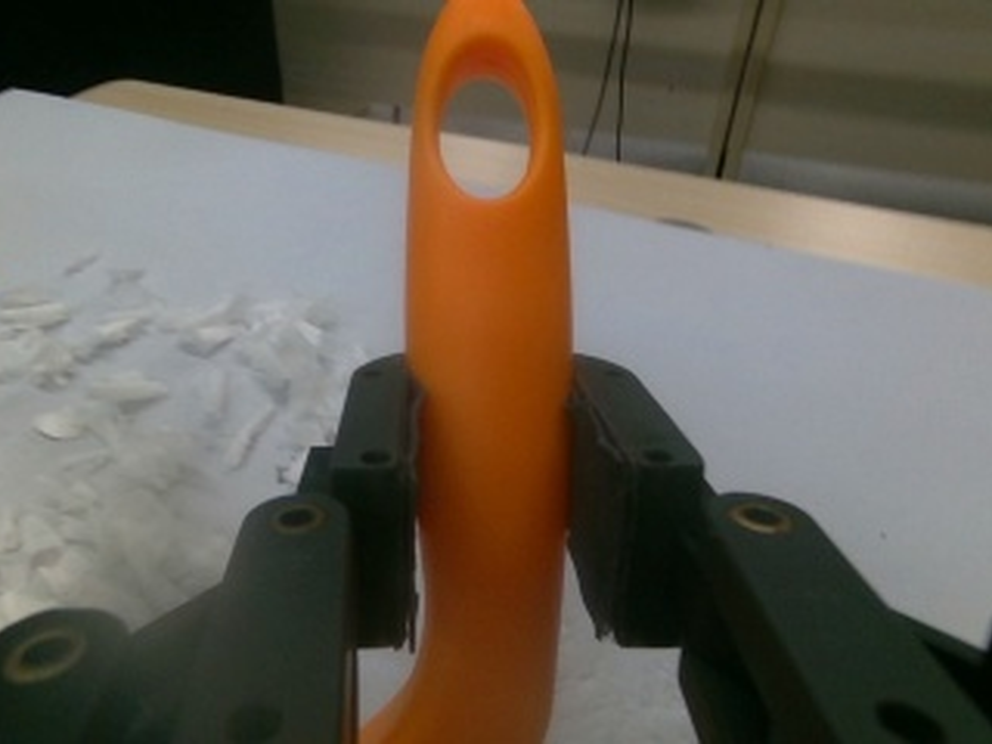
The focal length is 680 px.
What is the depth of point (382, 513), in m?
0.071
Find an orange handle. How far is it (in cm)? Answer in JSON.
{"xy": [488, 323], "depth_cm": 8.1}
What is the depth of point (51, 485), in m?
0.236
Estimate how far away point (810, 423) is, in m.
0.240
